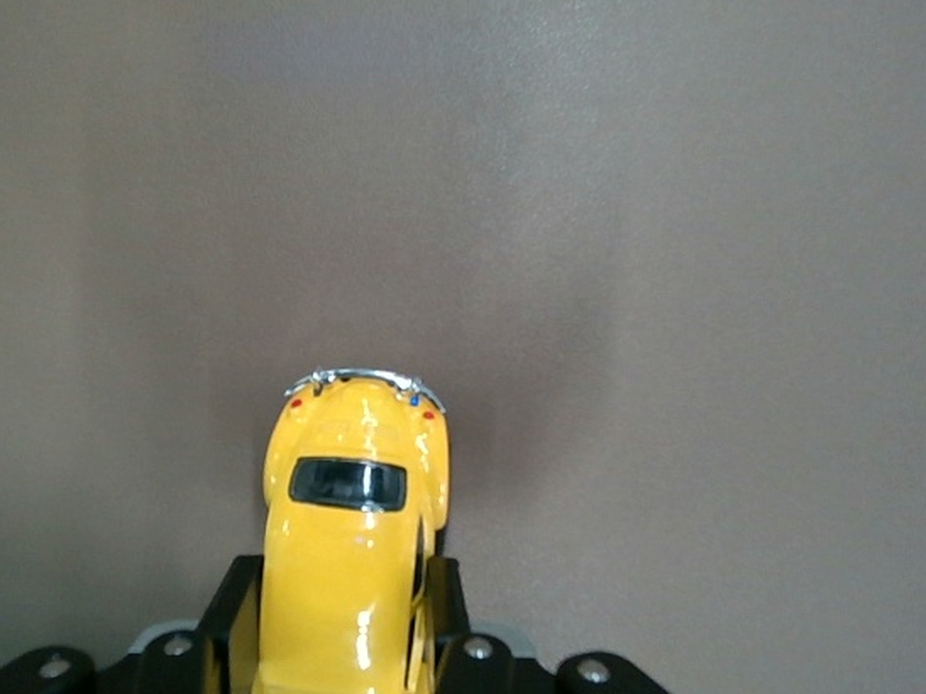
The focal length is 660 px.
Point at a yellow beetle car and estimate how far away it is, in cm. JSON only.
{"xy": [356, 466], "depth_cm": 14.6}
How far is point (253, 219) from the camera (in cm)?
15.4
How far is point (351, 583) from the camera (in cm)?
14.0
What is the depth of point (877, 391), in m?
0.148
